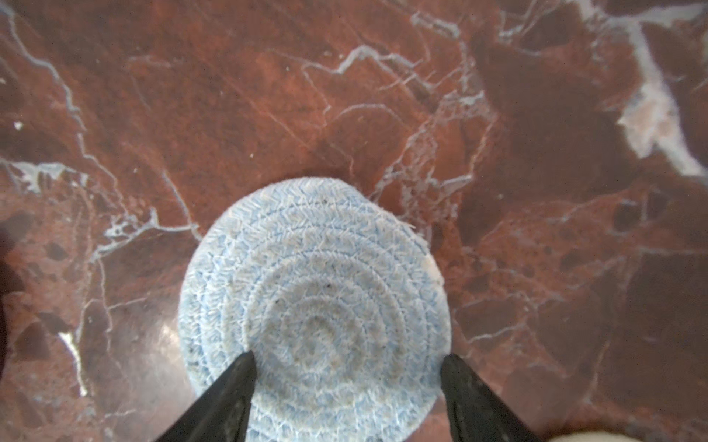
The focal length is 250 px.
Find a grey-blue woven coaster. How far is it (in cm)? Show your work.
Pixel: (312, 291)
Edge pixels: (178, 309), (448, 309)
Size in the image = 448 - 178 = 270 px
True size ~ 10.2 cm
Distance from the camera = focal length * true size / size in the image = 250 * 10.2 / 270 = 9.4 cm
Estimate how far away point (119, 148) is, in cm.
9.6
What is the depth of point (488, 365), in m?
0.10
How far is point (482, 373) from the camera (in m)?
0.10
